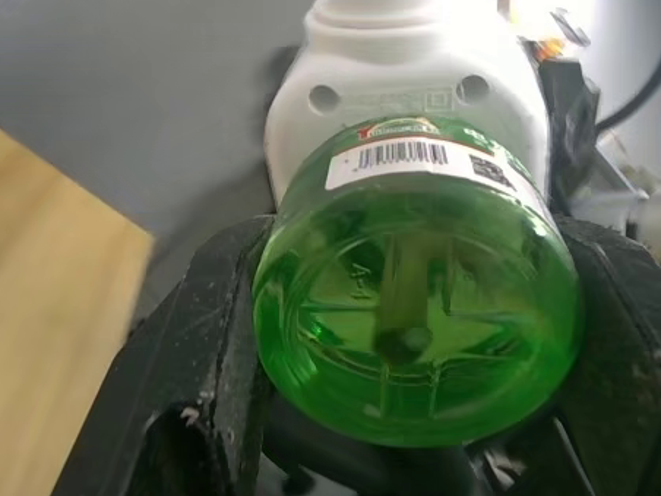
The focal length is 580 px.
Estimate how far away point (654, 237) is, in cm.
31.3
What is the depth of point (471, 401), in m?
0.078
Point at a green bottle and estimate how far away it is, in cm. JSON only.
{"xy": [417, 283], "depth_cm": 7.4}
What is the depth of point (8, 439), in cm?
31.5
